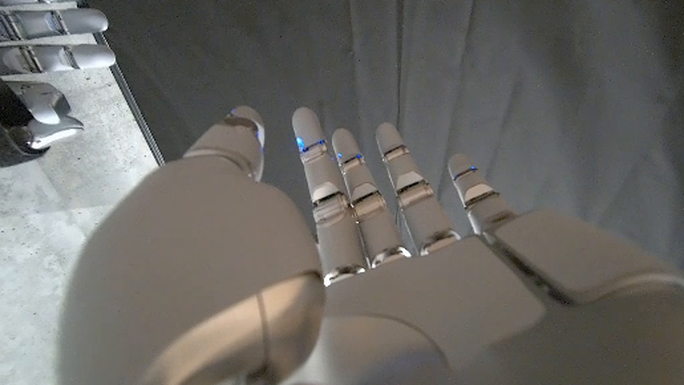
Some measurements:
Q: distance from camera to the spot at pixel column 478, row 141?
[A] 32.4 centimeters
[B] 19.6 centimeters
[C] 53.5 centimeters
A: C
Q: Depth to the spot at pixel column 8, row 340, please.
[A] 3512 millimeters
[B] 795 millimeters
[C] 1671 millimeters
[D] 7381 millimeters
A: B
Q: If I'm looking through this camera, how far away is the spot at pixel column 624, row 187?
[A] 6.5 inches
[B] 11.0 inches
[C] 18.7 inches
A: C
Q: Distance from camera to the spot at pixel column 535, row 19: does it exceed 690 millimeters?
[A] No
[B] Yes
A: A
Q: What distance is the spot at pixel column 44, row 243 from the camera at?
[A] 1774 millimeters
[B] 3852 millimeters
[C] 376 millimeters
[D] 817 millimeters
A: D
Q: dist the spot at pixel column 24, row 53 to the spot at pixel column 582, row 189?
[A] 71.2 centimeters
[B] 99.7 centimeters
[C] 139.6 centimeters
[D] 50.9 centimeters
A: A
